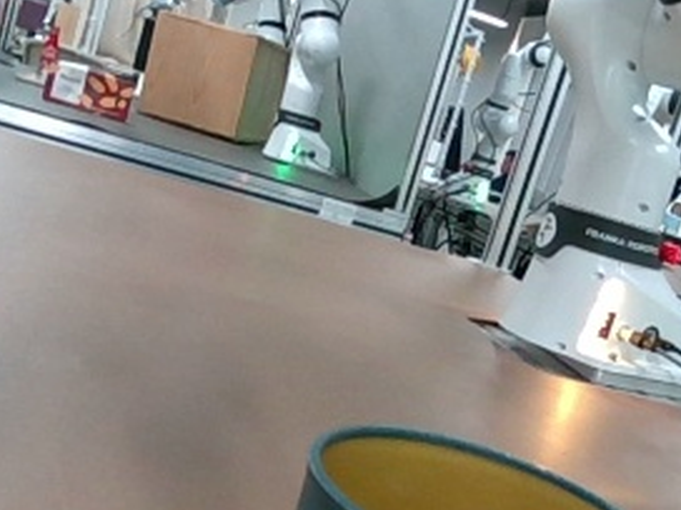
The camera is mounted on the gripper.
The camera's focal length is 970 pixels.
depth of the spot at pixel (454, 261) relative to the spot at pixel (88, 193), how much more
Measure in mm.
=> 422
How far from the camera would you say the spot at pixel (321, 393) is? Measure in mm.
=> 603
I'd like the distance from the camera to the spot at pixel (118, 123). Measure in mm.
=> 2304
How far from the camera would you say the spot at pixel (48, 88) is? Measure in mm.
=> 2446
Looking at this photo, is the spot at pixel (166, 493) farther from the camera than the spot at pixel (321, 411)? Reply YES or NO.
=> NO
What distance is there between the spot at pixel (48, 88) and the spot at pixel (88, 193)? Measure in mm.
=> 1402
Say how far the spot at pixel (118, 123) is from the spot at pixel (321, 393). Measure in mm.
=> 1815
